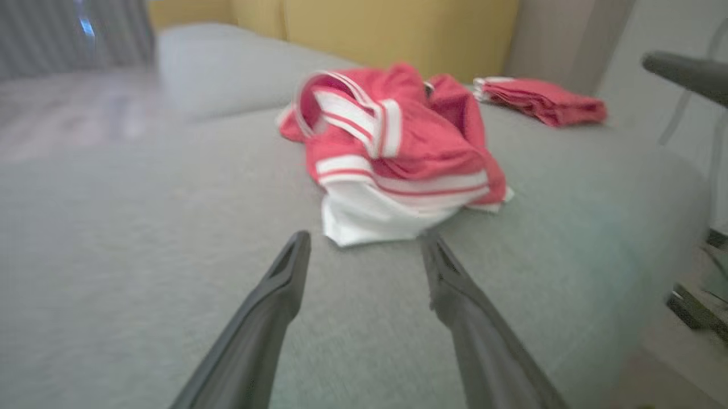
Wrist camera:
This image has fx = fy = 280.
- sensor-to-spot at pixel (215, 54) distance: 87 cm
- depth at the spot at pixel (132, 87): 195 cm
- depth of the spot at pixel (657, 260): 23 cm
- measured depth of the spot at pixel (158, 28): 205 cm
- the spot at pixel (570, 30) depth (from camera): 69 cm
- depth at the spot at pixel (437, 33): 68 cm
